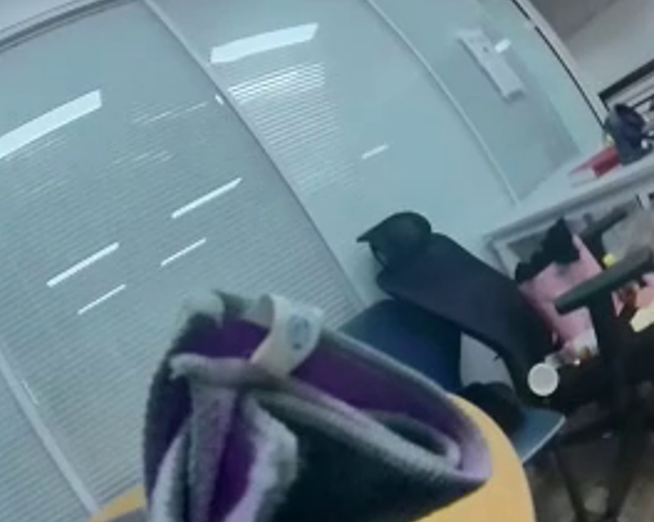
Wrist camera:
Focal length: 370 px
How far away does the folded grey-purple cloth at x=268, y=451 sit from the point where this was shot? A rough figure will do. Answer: 7 centimeters
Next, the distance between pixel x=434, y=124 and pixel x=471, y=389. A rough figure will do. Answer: 120 centimeters
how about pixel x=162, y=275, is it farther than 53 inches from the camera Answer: nope
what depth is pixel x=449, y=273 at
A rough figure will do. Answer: 131 centimeters
